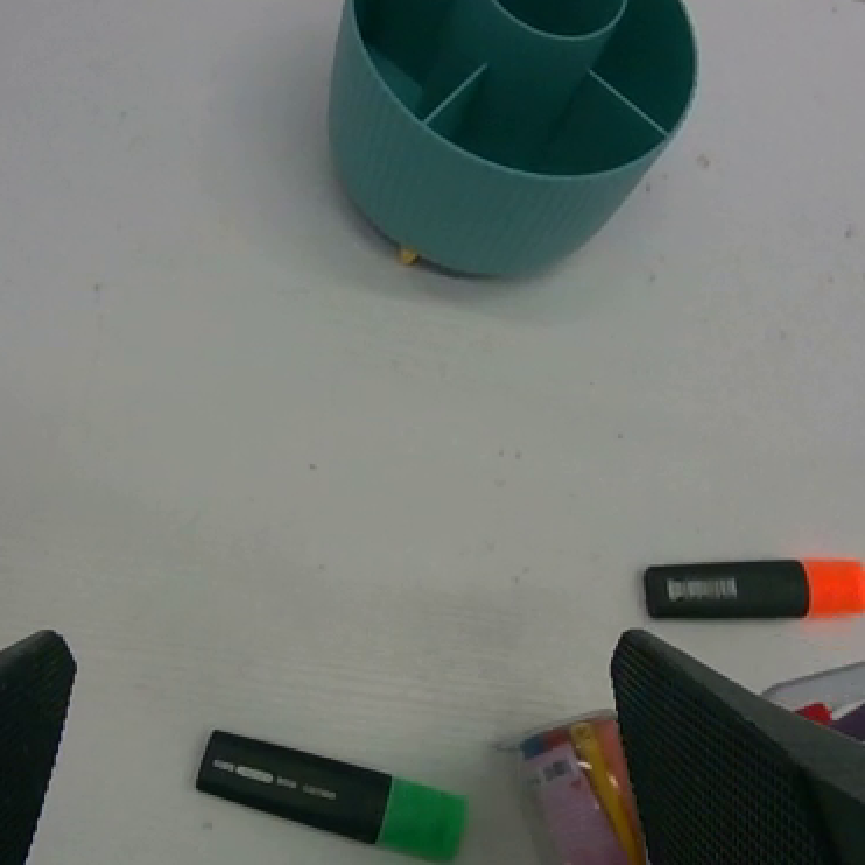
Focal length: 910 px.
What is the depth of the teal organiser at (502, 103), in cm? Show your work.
True size ~ 14.7 cm
Opposite edges: (329, 124), (679, 124)
Apparent size = 679 - 329 = 350 px
Depth = focal length * true size / apparent size = 910 * 14.7 / 350 = 38.2 cm
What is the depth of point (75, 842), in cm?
34.0
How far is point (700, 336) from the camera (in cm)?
45.3
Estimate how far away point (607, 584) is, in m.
0.408
